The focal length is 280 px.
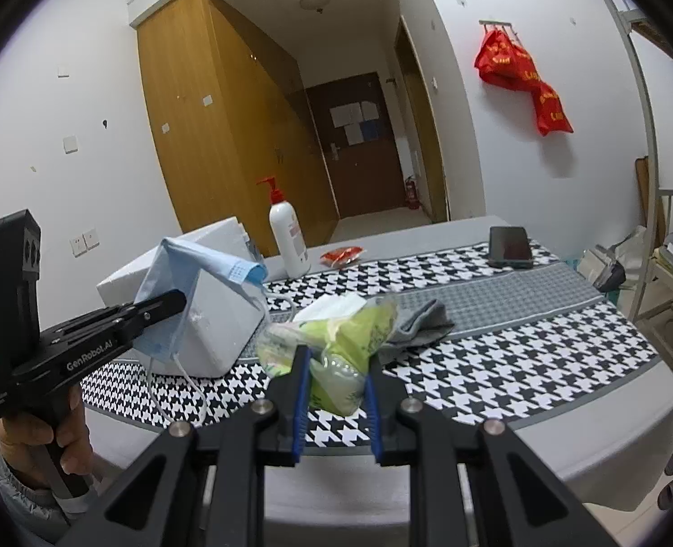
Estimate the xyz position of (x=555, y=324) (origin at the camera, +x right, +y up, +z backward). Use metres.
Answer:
(0.247, -0.055, -0.236)

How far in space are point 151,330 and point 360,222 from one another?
364.2cm

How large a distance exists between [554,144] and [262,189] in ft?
5.893

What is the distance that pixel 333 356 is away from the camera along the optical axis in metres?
0.112

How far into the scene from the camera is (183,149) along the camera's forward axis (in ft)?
4.655

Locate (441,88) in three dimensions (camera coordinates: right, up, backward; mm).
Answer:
(650, 1149, -1338)

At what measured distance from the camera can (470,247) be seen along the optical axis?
0.465 m

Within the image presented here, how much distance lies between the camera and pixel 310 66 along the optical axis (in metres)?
3.143

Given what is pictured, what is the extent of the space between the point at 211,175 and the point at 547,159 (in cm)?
193.5

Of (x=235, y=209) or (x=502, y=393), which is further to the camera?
(x=235, y=209)

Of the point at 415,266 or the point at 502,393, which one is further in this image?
the point at 415,266

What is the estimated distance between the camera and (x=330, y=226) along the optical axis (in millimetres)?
3448

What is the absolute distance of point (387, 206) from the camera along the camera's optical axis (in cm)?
393.6

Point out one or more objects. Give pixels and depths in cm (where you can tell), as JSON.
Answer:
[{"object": "black phone", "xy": [511, 246], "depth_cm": 40.0}, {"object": "table", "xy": [560, 336], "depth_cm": 21.7}, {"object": "white cloth", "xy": [331, 305]}, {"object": "grey sock", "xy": [425, 323], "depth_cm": 27.0}, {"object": "green floral tissue pack", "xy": [340, 345], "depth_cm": 11.4}, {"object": "mask", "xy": [186, 287], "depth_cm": 19.3}]

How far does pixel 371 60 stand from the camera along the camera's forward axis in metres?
3.004

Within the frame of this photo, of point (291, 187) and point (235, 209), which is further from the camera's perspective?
point (291, 187)

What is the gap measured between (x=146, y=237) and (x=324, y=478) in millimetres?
1650

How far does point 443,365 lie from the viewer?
24.7 cm
